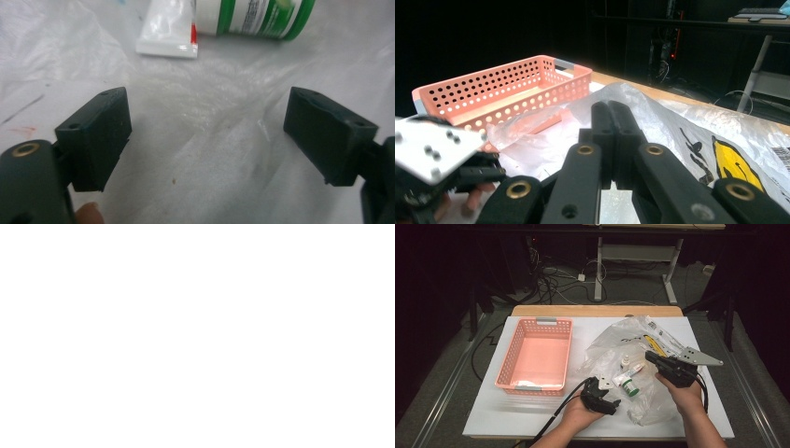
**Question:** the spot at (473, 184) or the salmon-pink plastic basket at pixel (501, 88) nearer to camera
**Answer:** the spot at (473, 184)

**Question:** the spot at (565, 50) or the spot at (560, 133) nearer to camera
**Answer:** the spot at (560, 133)

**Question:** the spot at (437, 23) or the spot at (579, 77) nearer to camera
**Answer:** the spot at (579, 77)

